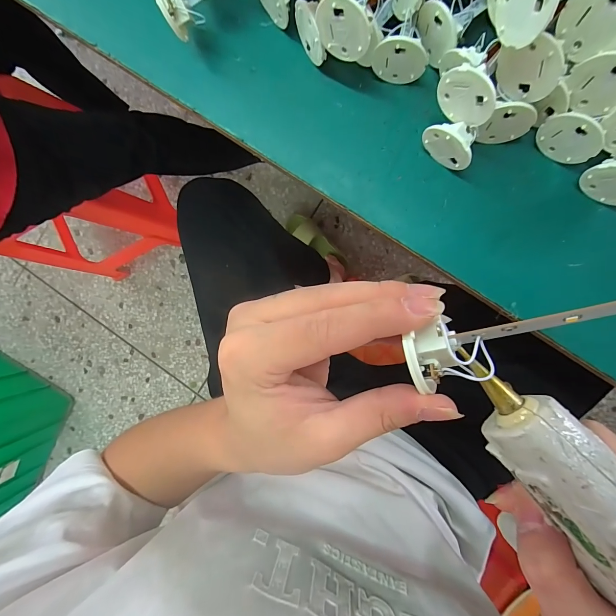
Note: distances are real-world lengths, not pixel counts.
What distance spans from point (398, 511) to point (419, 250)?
0.225 meters

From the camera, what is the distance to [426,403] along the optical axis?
120mm

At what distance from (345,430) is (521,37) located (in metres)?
0.229

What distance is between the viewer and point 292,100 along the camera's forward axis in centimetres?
25.8

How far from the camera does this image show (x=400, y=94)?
242 mm

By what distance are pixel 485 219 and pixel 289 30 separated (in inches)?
8.55

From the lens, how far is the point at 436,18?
20.6cm

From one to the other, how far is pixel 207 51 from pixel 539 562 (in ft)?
1.324

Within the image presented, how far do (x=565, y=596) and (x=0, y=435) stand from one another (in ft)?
4.989

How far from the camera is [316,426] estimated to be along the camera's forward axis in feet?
0.443

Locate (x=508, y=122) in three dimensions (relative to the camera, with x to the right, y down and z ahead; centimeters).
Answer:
(13.7, -12.7, 21.2)

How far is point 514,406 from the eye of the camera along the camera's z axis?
0.113m

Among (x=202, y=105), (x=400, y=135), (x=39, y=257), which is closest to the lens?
(x=400, y=135)

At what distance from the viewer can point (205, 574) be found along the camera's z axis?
171mm

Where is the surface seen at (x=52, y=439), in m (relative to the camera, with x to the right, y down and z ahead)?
(-1.016, 0.523, 1.229)

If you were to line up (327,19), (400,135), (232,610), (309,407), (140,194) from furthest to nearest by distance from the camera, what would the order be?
(140,194) > (400,135) > (327,19) > (232,610) > (309,407)

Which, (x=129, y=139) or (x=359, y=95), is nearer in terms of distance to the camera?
(x=359, y=95)

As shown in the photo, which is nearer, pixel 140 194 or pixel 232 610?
pixel 232 610

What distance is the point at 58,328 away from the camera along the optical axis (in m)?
1.195

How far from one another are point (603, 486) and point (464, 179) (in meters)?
0.212

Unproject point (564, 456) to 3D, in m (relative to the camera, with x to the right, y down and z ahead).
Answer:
(0.084, 0.049, 0.101)

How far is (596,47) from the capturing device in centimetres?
17.4

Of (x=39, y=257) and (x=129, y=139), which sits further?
(x=39, y=257)
